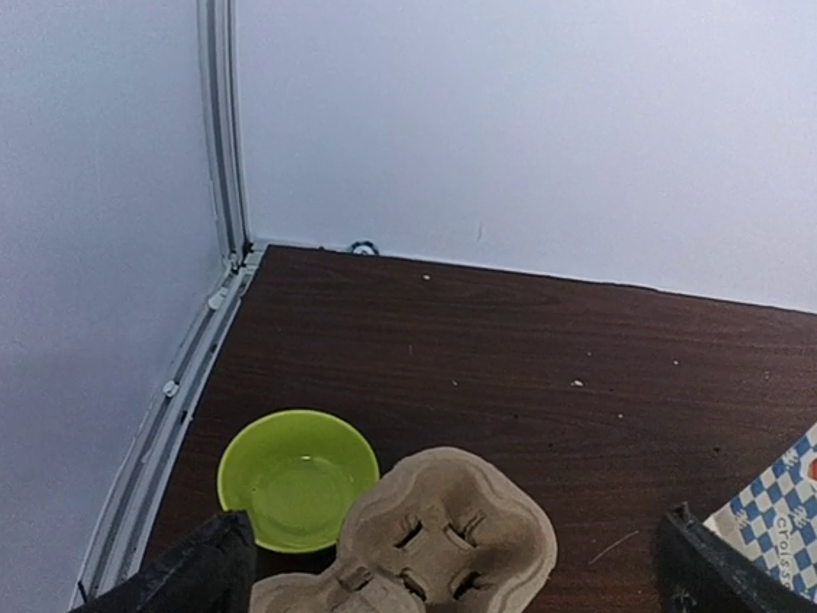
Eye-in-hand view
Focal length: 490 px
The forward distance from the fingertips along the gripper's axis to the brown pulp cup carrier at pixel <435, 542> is 12 cm.
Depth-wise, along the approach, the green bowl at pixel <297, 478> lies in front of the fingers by 19 cm.
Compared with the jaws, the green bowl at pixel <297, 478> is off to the left.
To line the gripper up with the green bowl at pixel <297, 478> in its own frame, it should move 12 cm left and 18 cm down.
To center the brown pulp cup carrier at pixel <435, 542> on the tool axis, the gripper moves 1 cm left and 16 cm down.
